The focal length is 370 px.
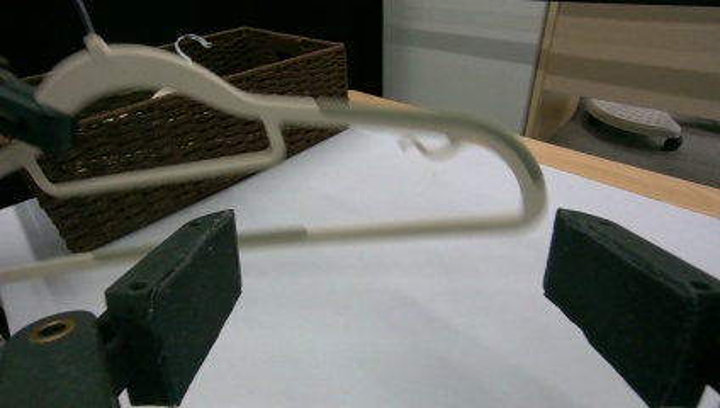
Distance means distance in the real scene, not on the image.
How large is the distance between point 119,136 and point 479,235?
0.347 m

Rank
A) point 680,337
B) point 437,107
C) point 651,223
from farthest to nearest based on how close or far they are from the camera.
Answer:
1. point 437,107
2. point 651,223
3. point 680,337

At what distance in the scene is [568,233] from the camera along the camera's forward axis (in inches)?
3.50

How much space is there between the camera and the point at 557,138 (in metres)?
1.684

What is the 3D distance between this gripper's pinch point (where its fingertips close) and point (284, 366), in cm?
18.5

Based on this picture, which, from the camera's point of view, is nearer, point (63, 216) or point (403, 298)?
point (403, 298)

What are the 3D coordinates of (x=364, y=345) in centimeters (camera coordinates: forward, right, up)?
(26.1, 0.3, -10.1)

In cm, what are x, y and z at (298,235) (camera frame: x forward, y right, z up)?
(36.3, -6.0, -3.1)

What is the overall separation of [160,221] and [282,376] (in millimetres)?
245

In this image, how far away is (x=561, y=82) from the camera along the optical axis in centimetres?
133.6

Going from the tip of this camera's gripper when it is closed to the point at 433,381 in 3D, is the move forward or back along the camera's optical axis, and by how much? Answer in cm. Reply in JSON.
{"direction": "forward", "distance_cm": 12.4}

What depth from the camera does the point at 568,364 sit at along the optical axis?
23.8 cm

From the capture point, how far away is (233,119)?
0.415 metres

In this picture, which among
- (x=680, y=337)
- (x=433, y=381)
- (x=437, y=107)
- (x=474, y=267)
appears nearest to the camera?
(x=680, y=337)

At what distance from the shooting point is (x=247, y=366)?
0.254 m

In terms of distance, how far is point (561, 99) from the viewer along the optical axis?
5.241 feet

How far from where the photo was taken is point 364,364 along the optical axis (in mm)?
250

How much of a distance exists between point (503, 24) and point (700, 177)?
93.0 centimetres

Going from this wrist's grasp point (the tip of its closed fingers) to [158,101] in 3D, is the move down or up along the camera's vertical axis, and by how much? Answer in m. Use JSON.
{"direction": "up", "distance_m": 0.105}

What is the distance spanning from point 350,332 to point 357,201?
16.4cm

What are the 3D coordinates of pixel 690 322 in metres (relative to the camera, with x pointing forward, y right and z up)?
(0.061, 0.055, -0.020)

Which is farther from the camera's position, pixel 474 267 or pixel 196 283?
pixel 474 267

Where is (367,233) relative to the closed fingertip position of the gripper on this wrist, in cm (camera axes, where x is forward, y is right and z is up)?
(24.2, -0.1, -2.2)

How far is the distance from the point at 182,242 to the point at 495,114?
5.278 ft

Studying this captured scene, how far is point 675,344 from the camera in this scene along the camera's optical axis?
64 millimetres

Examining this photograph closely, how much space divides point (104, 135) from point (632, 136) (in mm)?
1980
